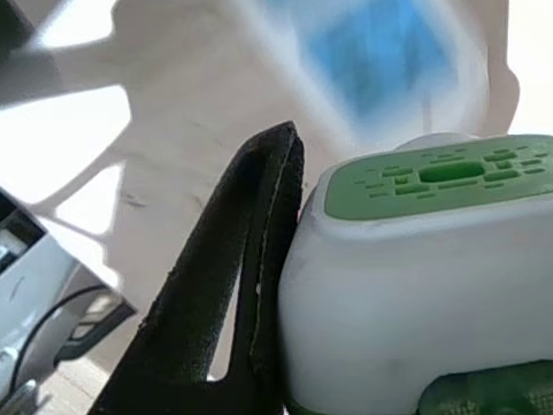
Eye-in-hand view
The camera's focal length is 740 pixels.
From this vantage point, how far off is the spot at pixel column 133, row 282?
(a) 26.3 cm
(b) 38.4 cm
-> a
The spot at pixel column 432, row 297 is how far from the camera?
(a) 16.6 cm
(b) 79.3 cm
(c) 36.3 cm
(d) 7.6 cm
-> d
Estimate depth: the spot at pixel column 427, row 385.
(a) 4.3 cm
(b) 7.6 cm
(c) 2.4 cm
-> b
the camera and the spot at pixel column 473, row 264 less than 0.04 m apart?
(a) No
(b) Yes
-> a
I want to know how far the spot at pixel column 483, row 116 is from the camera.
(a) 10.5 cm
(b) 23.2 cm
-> b
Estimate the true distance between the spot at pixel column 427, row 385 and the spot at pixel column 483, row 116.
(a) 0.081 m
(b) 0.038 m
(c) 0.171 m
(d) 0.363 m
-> c
